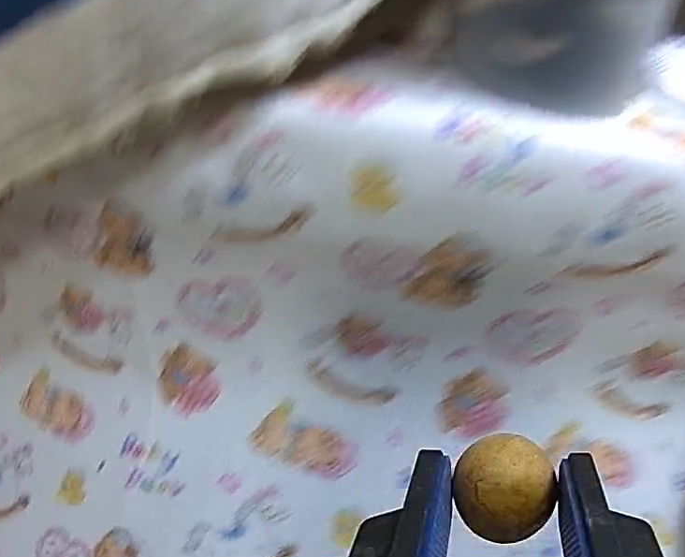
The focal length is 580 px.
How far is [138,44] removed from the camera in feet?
0.484

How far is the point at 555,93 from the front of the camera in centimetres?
18.1

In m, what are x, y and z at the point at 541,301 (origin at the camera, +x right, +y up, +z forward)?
(0.079, -0.009, 0.219)

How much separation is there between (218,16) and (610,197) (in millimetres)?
141

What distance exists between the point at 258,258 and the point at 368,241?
0.044 m

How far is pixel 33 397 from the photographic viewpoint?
26.2 cm

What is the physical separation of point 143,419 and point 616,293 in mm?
218

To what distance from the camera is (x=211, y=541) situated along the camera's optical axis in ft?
0.700

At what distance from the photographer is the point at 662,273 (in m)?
0.199

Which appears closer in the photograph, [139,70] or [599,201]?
[139,70]

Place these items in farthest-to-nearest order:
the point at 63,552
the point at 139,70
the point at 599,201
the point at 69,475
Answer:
the point at 69,475 → the point at 63,552 → the point at 599,201 → the point at 139,70

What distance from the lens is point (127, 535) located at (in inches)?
8.42

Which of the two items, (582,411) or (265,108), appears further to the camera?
(582,411)

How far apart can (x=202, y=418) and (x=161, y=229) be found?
0.090 meters

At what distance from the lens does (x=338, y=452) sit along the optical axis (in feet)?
0.806

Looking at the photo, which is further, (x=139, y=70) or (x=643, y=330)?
(x=643, y=330)

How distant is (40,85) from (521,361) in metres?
0.216

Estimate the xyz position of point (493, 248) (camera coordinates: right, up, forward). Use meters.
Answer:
(0.055, 0.011, 0.204)

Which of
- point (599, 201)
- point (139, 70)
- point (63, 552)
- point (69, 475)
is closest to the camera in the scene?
point (139, 70)

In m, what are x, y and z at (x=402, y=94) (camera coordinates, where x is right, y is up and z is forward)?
(0.018, 0.062, 0.187)

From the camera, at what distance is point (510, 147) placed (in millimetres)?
180

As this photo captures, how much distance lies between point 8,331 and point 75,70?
16.7cm

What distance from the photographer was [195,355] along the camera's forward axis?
255mm
